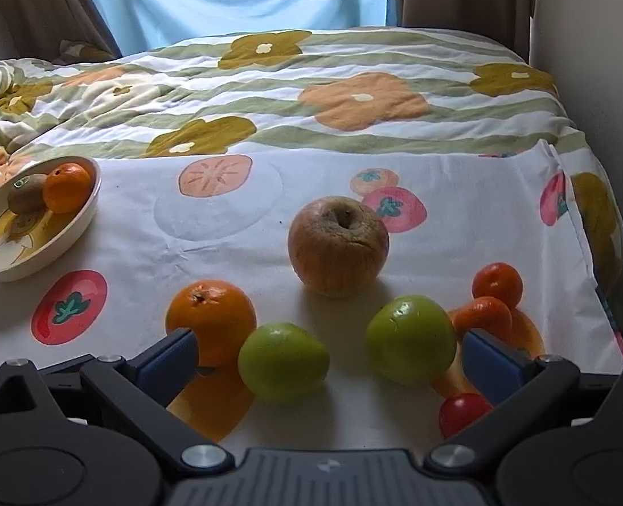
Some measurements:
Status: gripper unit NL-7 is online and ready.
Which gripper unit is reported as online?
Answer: Unit NL-7
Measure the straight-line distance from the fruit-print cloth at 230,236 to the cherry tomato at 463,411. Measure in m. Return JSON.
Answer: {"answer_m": 0.245}
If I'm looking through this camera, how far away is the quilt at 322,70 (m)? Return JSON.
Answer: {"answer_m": 1.040}
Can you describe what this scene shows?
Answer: A two-fingered gripper reaches over a bed with a flowery, striped cover, where a white printed cloth has been spread out. Several fruits lie on the cloth, including orange, green and reddish ones. A pale bowl with more fruit in it sits off to the left.
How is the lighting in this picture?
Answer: Daylight seems to come from the curtained window at the back, leaving the nearer sides of the fruit in soft shadow.
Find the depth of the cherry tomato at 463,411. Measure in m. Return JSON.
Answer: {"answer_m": 0.219}
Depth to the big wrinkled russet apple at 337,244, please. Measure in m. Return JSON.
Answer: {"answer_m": 0.274}
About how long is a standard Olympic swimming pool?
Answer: An Olympic swimming pool is 50 metres long.
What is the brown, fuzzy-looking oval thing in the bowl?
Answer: It looks like a kiwi.
